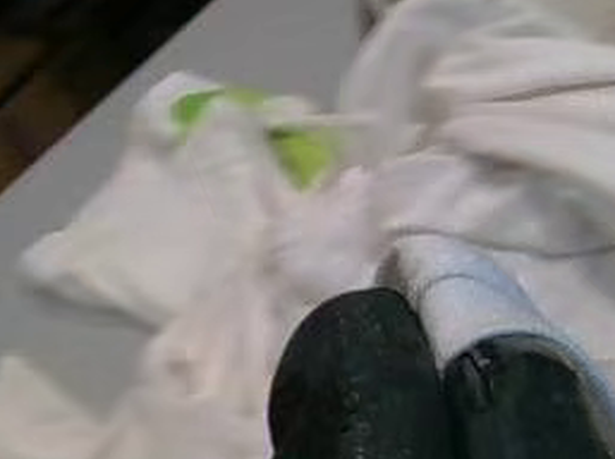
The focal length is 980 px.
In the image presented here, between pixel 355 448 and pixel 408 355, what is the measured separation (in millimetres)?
14

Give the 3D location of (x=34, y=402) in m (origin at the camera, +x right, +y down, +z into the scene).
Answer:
(-0.147, 0.095, 0.530)

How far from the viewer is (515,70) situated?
380 mm

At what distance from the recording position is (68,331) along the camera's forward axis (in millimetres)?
588

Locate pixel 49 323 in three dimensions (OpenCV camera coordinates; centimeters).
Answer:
(-15.9, 5.9, 60.6)

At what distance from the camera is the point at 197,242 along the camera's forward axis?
1.876ft

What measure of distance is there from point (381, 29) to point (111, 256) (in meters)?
0.245

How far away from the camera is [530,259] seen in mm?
343

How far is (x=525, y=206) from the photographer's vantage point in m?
0.346

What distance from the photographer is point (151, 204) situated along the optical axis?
2.095ft

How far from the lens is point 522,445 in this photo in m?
0.065

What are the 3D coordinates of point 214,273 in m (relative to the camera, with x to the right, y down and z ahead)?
(-0.048, 0.024, 0.509)

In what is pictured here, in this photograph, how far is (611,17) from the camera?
42.9 cm

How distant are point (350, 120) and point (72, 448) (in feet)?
0.694

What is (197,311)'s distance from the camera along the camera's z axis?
487mm
